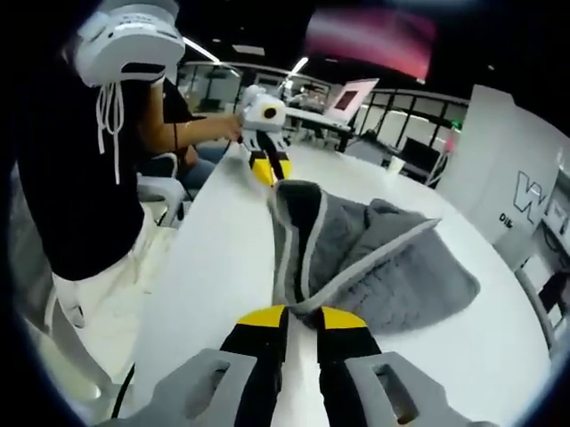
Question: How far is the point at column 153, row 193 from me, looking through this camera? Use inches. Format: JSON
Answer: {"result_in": 14.5}

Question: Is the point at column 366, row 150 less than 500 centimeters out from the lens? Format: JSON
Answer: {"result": true}

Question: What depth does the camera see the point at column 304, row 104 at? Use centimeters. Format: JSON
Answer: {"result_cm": 373.7}

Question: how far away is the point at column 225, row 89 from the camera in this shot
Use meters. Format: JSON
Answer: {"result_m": 4.218}

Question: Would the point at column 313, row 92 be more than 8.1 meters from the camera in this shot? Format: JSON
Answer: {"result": false}

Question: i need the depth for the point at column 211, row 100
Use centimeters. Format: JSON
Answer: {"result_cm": 428.5}

